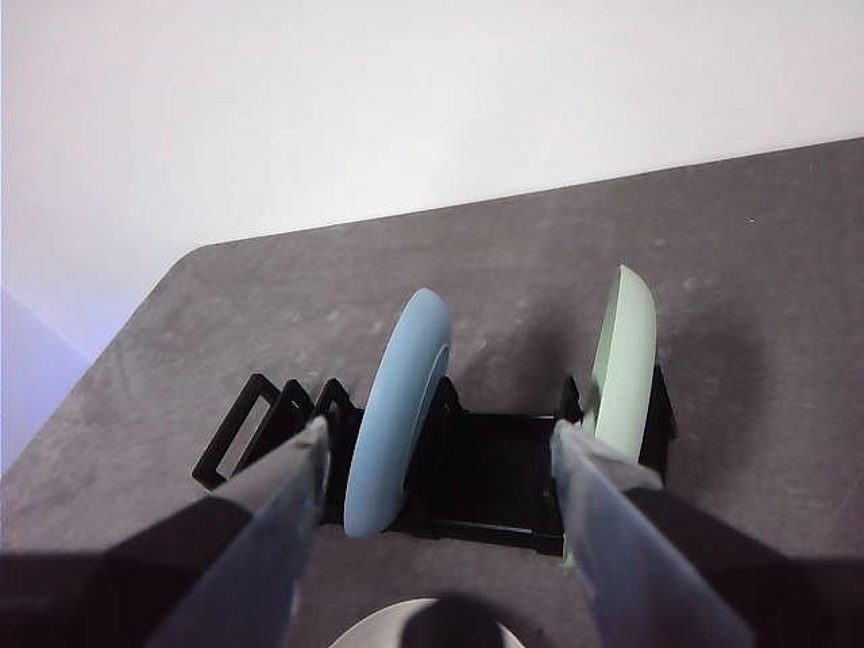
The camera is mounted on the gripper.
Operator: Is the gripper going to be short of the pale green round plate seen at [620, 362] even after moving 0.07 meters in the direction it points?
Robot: Yep.
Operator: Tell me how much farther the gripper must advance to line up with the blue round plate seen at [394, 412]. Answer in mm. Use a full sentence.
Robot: To be level with the blue round plate seen at [394, 412], the gripper must still advance 223 millimeters.
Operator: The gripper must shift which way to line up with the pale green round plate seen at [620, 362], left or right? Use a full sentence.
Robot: Compared with the jaws, the pale green round plate seen at [620, 362] is off to the right.
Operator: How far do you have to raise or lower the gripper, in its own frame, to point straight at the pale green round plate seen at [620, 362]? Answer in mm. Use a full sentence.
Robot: The up/down offset of the pale green round plate seen at [620, 362] from the tool axis, in the end effector's frame, is 61 millimeters down.
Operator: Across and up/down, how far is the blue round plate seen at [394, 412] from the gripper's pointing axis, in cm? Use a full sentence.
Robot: The in-plane displacement from the gripper axis to the blue round plate seen at [394, 412] amounts to 3.0 centimeters to the left and 12.0 centimeters down.
